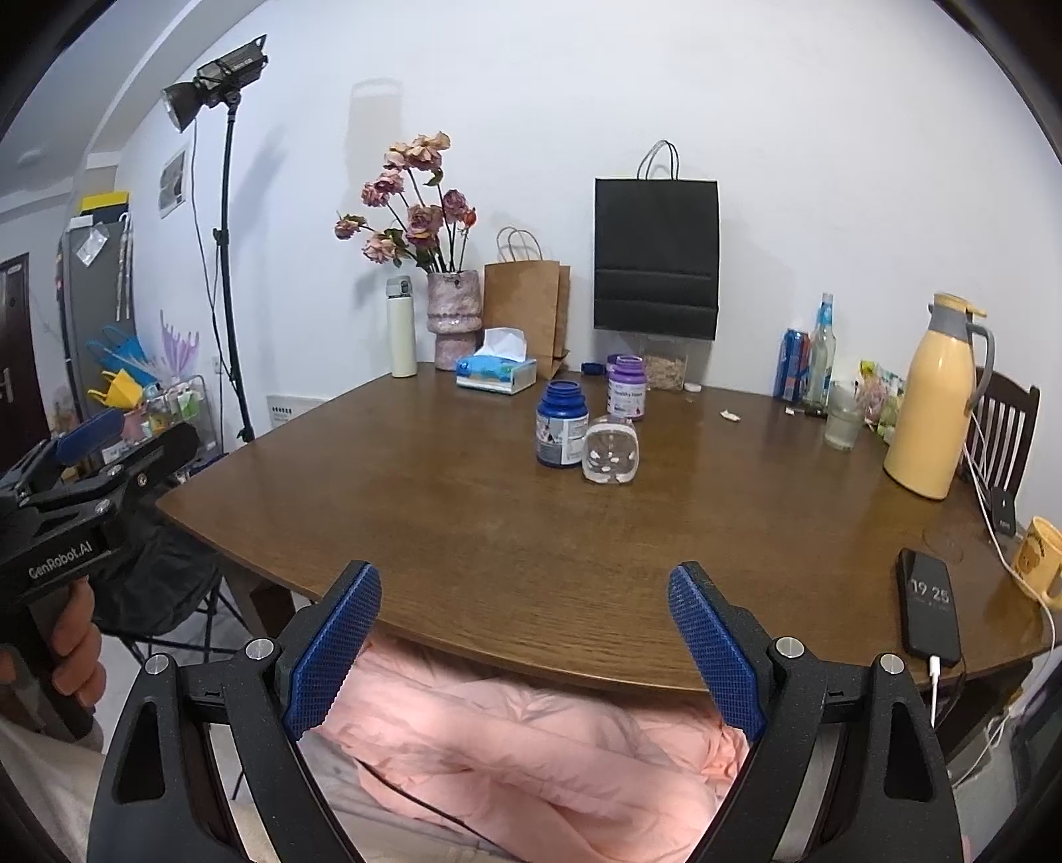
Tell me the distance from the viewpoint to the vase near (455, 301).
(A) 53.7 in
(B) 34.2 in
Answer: B
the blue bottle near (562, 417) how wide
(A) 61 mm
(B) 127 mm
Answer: A
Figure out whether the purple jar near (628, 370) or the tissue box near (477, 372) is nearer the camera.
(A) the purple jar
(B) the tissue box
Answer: A
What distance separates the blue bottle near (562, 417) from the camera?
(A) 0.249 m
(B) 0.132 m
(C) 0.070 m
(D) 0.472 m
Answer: D
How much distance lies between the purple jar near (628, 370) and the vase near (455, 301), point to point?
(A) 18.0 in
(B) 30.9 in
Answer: A
